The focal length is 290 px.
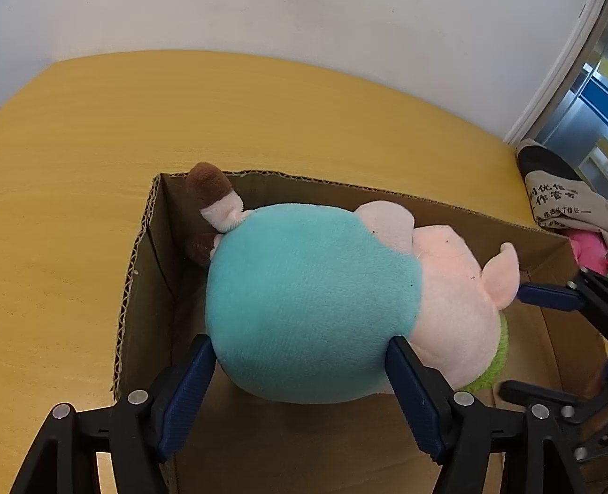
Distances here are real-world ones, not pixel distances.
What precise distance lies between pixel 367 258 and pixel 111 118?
36.1 centimetres

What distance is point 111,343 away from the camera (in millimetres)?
150

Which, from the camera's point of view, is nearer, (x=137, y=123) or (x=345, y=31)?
(x=137, y=123)

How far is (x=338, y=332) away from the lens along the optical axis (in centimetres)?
10.4

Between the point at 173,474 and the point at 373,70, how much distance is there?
76.3 centimetres

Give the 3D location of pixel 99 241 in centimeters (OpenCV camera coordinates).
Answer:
(-16.2, -0.6, 18.8)

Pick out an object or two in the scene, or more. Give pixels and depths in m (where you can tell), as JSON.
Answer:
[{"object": "plush pig", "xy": [317, 296], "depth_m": 0.104}, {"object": "folded printed cloth", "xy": [566, 202]}, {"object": "open cardboard box", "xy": [134, 277], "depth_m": 0.100}, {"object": "yellow table", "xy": [44, 202]}]

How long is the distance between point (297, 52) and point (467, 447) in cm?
68.4

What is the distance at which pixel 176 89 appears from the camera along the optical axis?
354mm

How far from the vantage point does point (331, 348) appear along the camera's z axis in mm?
104

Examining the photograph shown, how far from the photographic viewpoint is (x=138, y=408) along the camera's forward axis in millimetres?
63

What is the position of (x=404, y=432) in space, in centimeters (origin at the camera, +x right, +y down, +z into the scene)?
(7.1, 12.8, 16.2)

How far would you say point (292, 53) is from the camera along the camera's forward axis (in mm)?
534

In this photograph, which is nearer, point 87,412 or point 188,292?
point 87,412

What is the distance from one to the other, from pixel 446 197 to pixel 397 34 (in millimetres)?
437

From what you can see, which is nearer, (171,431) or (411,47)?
(171,431)

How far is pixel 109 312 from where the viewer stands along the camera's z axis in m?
0.161

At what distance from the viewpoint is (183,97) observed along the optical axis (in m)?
0.343
